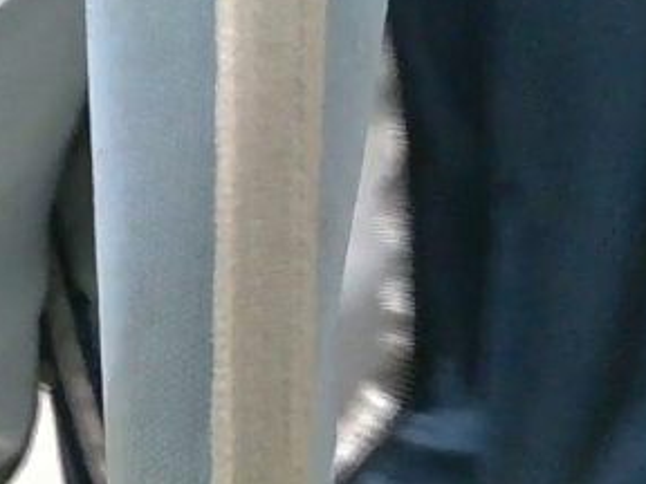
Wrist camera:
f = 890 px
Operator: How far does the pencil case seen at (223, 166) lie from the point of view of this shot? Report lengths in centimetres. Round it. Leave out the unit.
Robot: 6
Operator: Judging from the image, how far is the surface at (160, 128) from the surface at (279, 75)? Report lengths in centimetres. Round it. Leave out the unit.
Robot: 1
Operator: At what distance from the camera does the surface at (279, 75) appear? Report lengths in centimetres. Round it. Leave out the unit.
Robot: 6
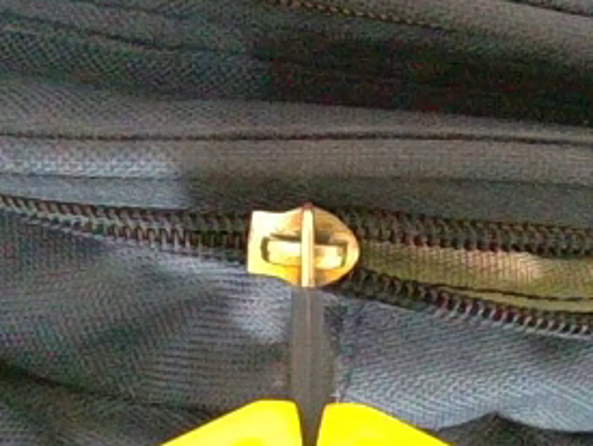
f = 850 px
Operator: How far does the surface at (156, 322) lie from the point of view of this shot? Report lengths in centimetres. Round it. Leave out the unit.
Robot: 14
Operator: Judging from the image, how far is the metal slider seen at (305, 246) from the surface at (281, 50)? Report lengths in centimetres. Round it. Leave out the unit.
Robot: 3
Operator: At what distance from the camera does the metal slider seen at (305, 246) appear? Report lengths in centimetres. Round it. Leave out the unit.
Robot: 11
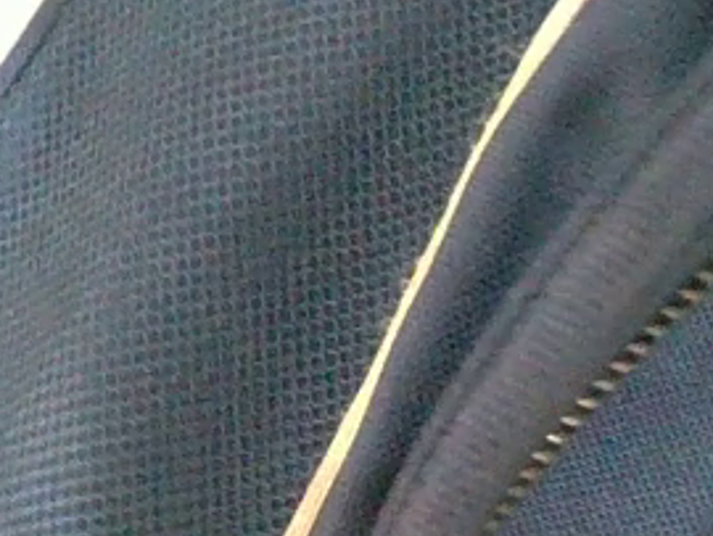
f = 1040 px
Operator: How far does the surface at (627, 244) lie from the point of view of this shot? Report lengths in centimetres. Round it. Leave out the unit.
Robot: 6
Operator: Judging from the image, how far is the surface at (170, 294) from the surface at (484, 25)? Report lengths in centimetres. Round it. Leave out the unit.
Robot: 5
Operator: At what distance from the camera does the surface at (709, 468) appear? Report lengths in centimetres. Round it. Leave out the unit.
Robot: 14
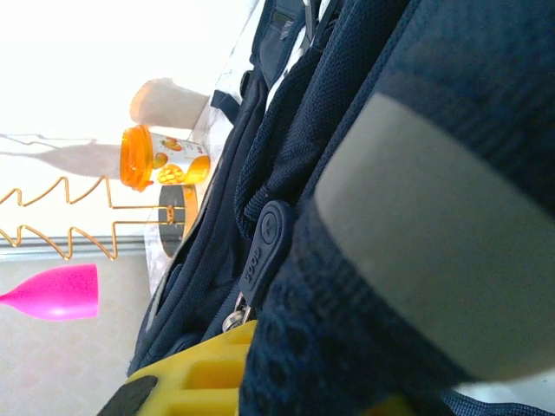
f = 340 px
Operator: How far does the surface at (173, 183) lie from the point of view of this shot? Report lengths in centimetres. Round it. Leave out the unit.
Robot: 51
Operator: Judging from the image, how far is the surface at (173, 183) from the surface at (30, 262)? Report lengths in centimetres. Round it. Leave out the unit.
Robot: 48
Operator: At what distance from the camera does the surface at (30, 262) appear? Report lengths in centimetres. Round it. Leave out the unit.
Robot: 75
